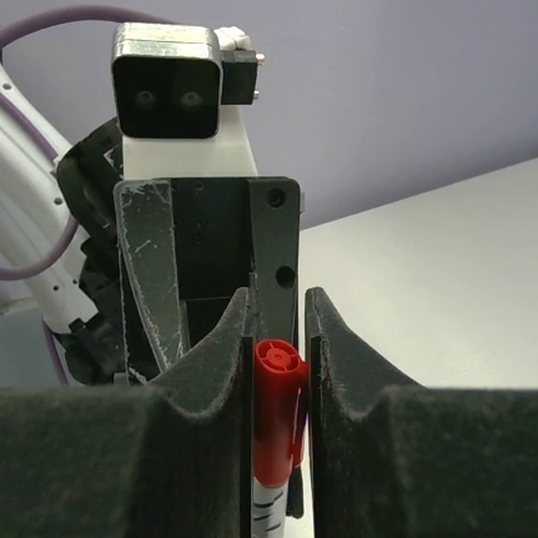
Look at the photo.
How far from the tips of my gripper is the pen? -> Around 4.2 centimetres to the pen.
